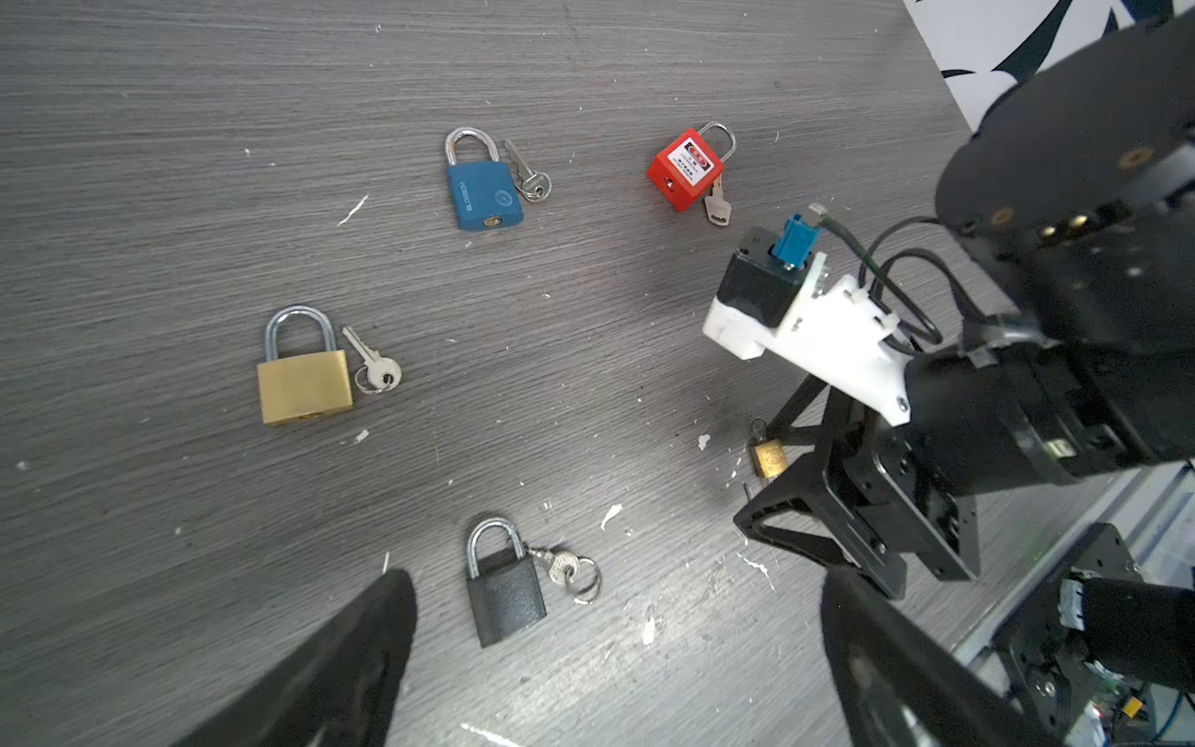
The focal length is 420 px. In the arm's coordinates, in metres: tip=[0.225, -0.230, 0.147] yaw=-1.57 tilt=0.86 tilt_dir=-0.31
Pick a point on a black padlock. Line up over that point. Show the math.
Black padlock: at (504, 592)
Spot straight below the gripper: (521, 554)
Gap right in the picture ≈ -0.008 m
Gap up in the picture ≈ -0.015 m
Picture right, in the arm's axes = (cos(yaw), sin(yaw)) = (cos(-1.57), sin(-1.57)) = (0.001, -1.000)
Picture up, in the arm's axes = (-sin(yaw), cos(yaw)) = (1.000, 0.001)
Move = gap right × picture right + gap up × picture up = -0.008 × (0.001, -1.000) + (-0.015) × (1.000, 0.001) = (-0.015, 0.008) m
Goal = tip + move = (0.225, -0.230) + (-0.015, 0.008) = (0.210, -0.222) m
Distance to move = √((-0.015)² + 0.008²) = 0.017 m
Already lined up (within 0.02 m)? 0.017 < 0.02, so yes
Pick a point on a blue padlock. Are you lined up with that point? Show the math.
Blue padlock: at (487, 206)
Spot straight below the gripper: (521, 554)
Gap right in the picture ≈ -0.034 m
Gap up in the picture ≈ 0.178 m
Picture right, in the arm's axes = (cos(yaw), sin(yaw)) = (cos(-1.57), sin(-1.57)) = (0.001, -1.000)
Picture up, in the arm's axes = (-sin(yaw), cos(yaw)) = (1.000, 0.001)
Move = gap right × picture right + gap up × picture up = -0.034 × (0.001, -1.000) + 0.178 × (1.000, 0.001) = (0.178, 0.034) m
Goal = tip + move = (0.225, -0.230) + (0.178, 0.034) = (0.403, -0.196) m
Distance to move = √(0.178² + 0.034²) = 0.181 m
Lined up (within 0.02 m)? 0.181 ≥ 0.02, so no
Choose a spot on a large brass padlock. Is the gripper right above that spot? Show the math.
Large brass padlock: at (300, 382)
Spot straight below the gripper: (521, 554)
Gap right in the picture ≈ -0.107 m
Gap up in the picture ≈ 0.072 m
Picture right, in the arm's axes = (cos(yaw), sin(yaw)) = (cos(-1.57), sin(-1.57)) = (0.001, -1.000)
Picture up, in the arm's axes = (-sin(yaw), cos(yaw)) = (1.000, 0.001)
Move = gap right × picture right + gap up × picture up = -0.107 × (0.001, -1.000) + 0.072 × (1.000, 0.001) = (0.072, 0.107) m
Goal = tip + move = (0.225, -0.230) + (0.072, 0.107) = (0.297, -0.123) m
Distance to move = √(0.072² + 0.107²) = 0.129 m
Lined up (within 0.02 m)? 0.129 ≥ 0.02, so no
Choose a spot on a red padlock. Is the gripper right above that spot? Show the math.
Red padlock: at (686, 167)
Spot straight below the gripper: (521, 554)
Gap right in the picture ≈ 0.098 m
Gap up in the picture ≈ 0.239 m
Picture right, in the arm's axes = (cos(yaw), sin(yaw)) = (cos(-1.57), sin(-1.57)) = (0.001, -1.000)
Picture up, in the arm's axes = (-sin(yaw), cos(yaw)) = (1.000, 0.001)
Move = gap right × picture right + gap up × picture up = 0.098 × (0.001, -1.000) + 0.239 × (1.000, 0.001) = (0.239, -0.098) m
Goal = tip + move = (0.225, -0.230) + (0.239, -0.098) = (0.464, -0.328) m
Distance to move = √(0.239² + (-0.098)²) = 0.258 m
Lined up (within 0.02 m)? 0.258 ≥ 0.02, so no
